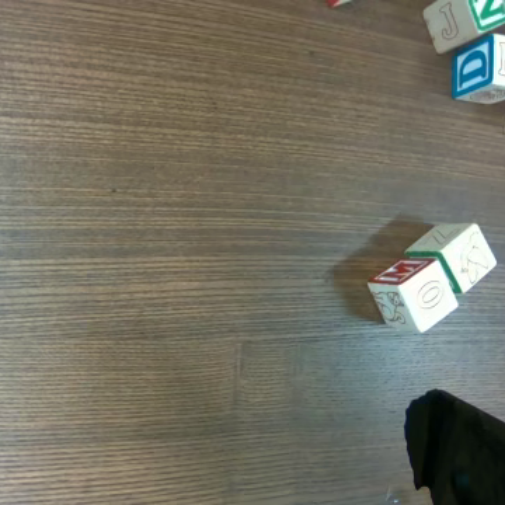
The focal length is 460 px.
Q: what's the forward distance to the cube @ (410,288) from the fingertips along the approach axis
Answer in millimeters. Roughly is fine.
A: 139 millimeters.
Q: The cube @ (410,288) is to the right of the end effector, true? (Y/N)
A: Y.
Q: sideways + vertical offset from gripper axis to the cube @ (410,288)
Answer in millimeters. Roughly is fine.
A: Right 113 millimeters, down 51 millimeters.
